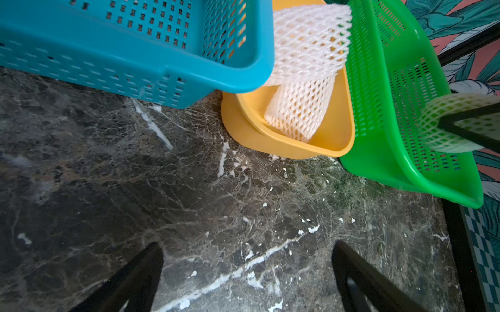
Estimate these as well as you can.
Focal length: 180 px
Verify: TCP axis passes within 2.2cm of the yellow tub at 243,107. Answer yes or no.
No

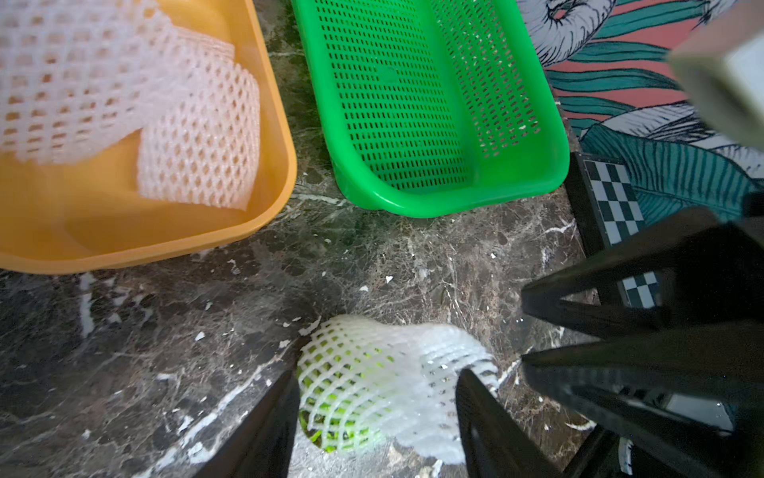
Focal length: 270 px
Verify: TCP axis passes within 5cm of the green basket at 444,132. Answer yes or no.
No

